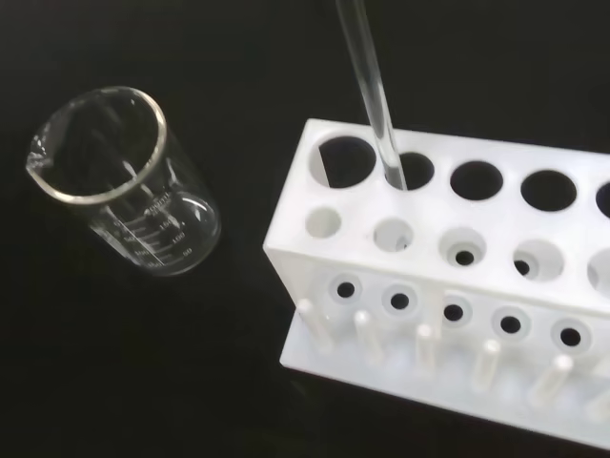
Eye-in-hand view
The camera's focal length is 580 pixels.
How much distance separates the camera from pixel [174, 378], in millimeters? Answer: Roughly 322 millimeters from the viewpoint.
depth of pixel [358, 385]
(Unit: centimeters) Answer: 30.1 centimeters or so.
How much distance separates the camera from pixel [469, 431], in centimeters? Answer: Pixel [469, 431] sits about 28.5 centimeters away.
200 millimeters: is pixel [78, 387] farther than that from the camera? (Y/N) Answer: Y.
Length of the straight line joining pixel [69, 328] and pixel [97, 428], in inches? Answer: About 2.5 inches apart.
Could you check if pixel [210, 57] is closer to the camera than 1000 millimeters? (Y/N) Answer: Y.
